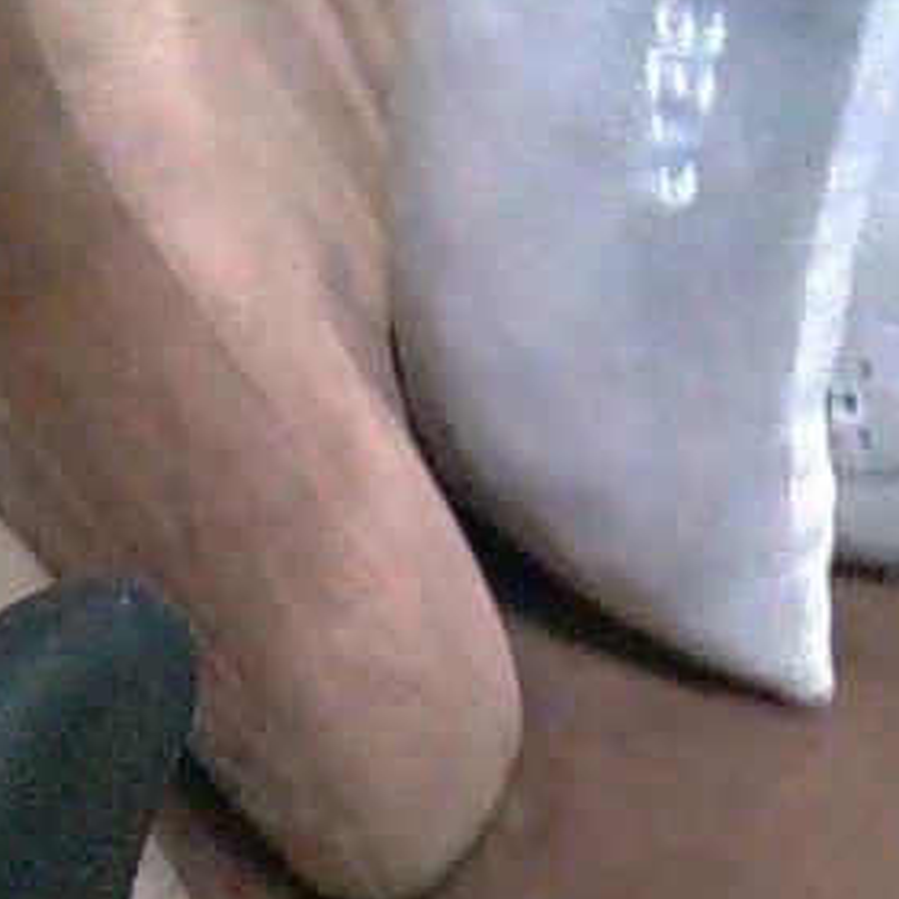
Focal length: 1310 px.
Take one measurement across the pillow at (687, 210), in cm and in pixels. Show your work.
Actual span ≈ 18.5 cm
Endpoints: (395, 164), (855, 237)
Apparent span = √((855 - 395)² + (237 - 164)²) = 466 px
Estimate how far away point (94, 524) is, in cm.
41.6
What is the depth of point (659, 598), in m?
0.57
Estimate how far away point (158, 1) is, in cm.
52.9
